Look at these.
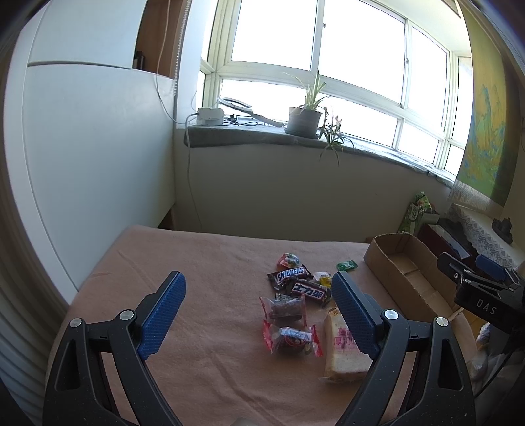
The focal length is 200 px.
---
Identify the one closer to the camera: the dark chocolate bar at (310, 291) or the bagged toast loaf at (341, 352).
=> the bagged toast loaf
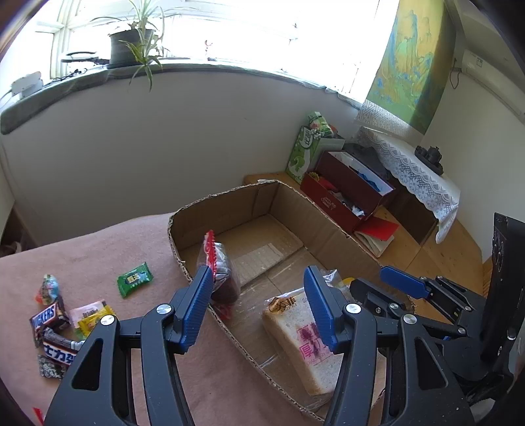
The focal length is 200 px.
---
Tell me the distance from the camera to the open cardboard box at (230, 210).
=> 9.9 inches
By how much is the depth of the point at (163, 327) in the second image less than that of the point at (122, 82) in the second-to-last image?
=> 9.2 inches
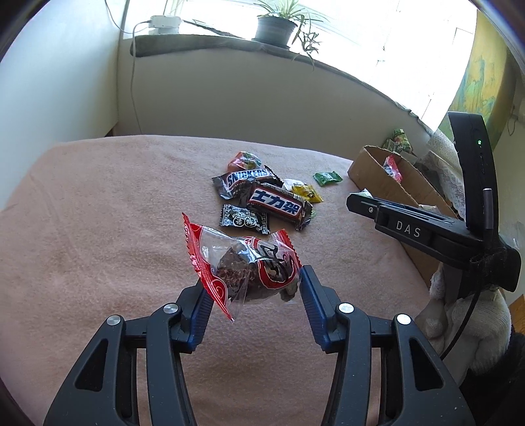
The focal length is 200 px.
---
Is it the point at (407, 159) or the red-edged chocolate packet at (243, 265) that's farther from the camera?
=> the point at (407, 159)
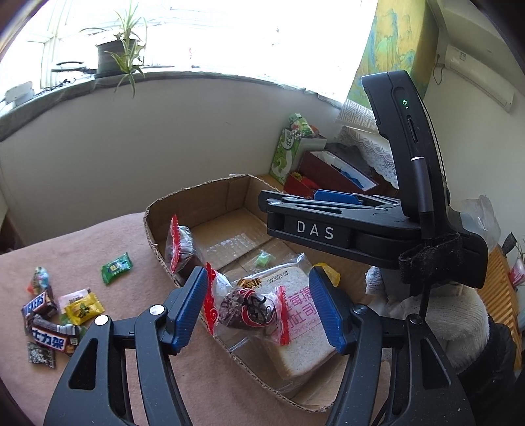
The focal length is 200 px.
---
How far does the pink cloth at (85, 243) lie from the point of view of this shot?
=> 8.0 inches
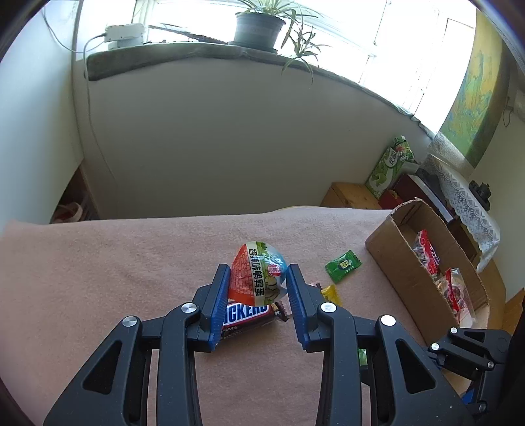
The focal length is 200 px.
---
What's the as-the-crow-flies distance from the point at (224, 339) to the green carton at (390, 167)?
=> 36.7 inches
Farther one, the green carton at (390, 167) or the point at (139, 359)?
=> the green carton at (390, 167)
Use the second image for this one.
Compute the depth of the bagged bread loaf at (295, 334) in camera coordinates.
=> 6.0 inches
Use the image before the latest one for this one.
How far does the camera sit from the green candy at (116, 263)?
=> 7.7 inches
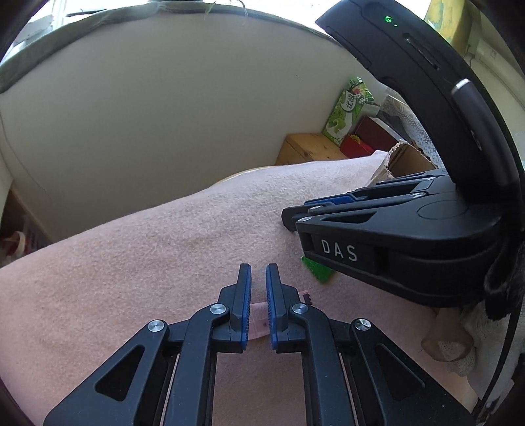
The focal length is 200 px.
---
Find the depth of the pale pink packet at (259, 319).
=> 4.4 inches
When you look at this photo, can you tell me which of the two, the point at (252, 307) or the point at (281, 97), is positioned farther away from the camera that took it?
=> the point at (281, 97)
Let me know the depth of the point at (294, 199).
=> 6.9 inches
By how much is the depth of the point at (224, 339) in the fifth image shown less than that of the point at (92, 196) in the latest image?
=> 11.7 inches
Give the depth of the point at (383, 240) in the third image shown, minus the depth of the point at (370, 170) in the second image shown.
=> -21.1 inches
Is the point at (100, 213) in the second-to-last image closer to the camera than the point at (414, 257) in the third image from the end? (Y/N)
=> N
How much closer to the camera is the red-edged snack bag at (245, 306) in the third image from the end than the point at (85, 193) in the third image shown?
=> 1.5 inches
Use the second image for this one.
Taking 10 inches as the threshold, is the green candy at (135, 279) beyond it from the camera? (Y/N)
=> N
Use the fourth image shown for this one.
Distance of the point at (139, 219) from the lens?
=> 10.1 inches
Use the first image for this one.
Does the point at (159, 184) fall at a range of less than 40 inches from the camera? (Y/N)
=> Y
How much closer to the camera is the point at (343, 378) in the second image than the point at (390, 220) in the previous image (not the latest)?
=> 6.5 inches
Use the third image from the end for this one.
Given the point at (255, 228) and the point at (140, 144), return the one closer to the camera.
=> the point at (255, 228)
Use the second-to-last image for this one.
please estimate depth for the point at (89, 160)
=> 17.5 inches
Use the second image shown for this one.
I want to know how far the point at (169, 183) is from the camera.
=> 26.0 inches
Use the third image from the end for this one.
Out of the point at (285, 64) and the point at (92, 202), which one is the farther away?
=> the point at (285, 64)
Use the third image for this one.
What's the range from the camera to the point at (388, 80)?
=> 37.5 inches
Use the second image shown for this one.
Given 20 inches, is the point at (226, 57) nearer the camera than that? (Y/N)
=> N
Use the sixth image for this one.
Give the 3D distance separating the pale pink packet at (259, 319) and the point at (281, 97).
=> 25.7 inches
